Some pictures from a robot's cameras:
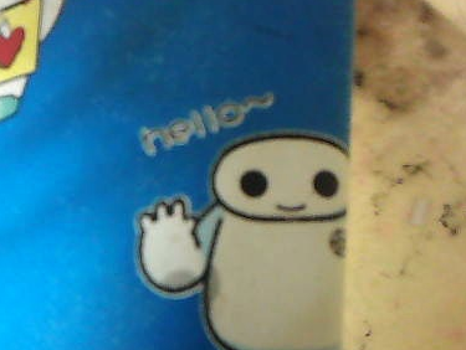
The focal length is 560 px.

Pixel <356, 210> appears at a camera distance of 25.3 cm.
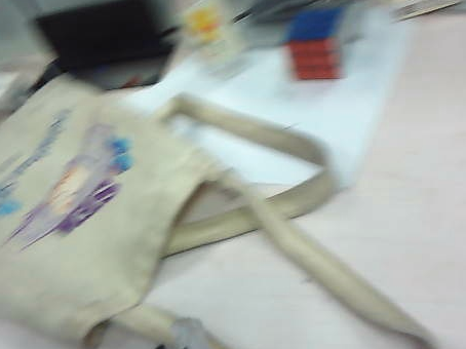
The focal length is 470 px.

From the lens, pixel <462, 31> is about 52.7 cm away.
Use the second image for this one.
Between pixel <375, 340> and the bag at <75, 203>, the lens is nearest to pixel <375, 340>.
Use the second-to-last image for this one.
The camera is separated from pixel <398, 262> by 24.4 cm.
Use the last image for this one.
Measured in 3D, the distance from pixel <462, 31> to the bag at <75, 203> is 46.7 cm.
